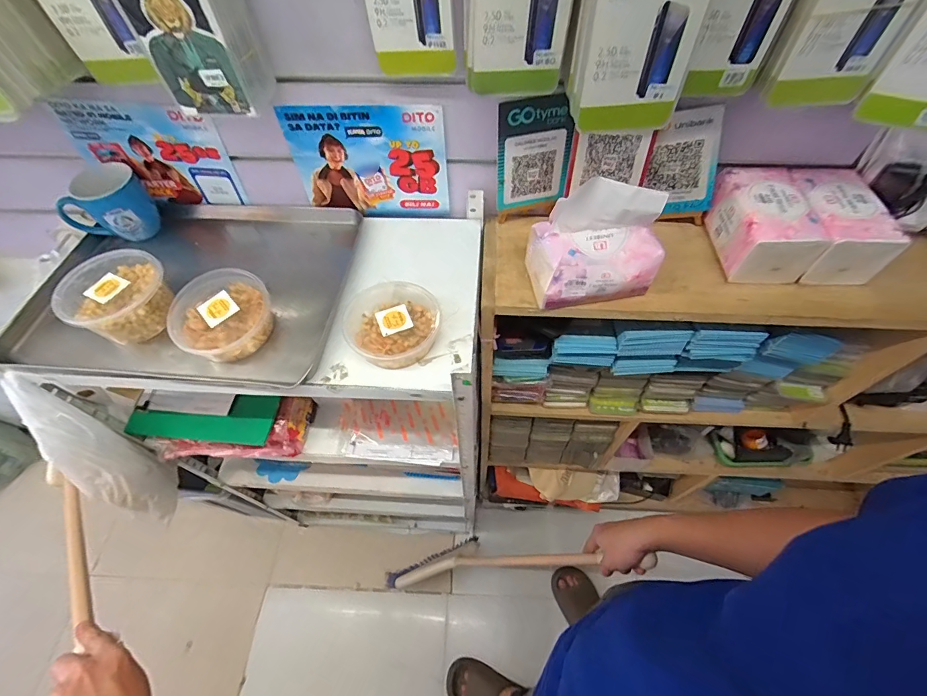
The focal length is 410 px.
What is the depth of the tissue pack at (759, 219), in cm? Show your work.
Opposite edges: (704, 227), (823, 228)
Physical size ≈ 15.5 cm
Size in the image = √((823 − 704)² + (228 − 227)²) = 119 px
Depth = focal length × physical size ÷ size in the image = 410 × 15.5 ÷ 119 = 53.4 cm
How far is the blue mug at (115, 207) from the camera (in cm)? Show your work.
Opposite edges: (55, 207), (158, 207)
Physical size ≈ 15.2 cm
Size in the image = 158 − 55 = 103 px
Depth = focal length × physical size ÷ size in the image = 410 × 15.2 ÷ 103 = 60.5 cm
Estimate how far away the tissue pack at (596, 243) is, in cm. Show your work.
Opposite edges: (525, 253), (665, 253)
Physical size ≈ 16.7 cm
Size in the image = 665 − 525 = 140 px
Depth = focal length × physical size ÷ size in the image = 410 × 16.7 ÷ 140 = 48.9 cm
